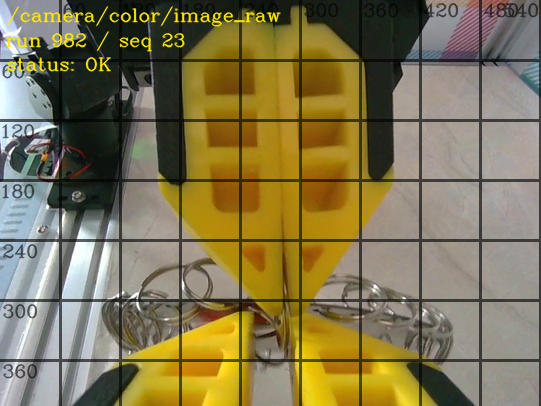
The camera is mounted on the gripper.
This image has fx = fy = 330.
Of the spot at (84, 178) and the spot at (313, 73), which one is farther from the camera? the spot at (84, 178)
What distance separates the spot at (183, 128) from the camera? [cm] 6.8 cm
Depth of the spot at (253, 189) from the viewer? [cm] 7.5 cm
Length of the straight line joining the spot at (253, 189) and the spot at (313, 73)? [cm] 2.9 cm
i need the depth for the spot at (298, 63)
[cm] 7.2 cm
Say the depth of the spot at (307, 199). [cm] 8.1 cm
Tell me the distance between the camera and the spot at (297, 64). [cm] 7.2 cm
